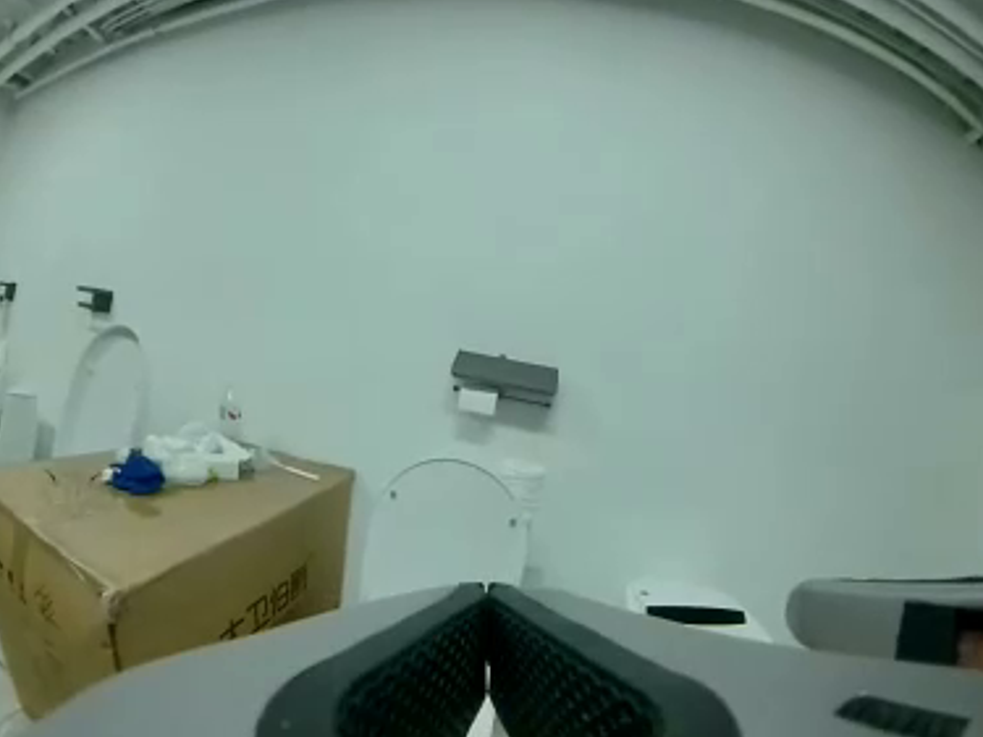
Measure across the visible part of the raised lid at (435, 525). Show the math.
True span: about 36.6 cm
Opposite edges: (366, 532), (526, 516)
Span in the image = sqrt((526 - 366)^2 + (532 - 516)^2) = 161 px
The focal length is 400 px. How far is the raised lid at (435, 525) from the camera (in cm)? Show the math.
Depth = focal length * true span / span in the image = 400 * 36.6 / 161 = 90.9 cm
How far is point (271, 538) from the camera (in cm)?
77.4
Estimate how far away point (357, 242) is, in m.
1.178
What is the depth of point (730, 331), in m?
1.052
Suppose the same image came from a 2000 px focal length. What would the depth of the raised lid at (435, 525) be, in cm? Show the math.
Depth = focal length * true span / span in the image = 2000 * 36.6 / 161 = 454.7 cm
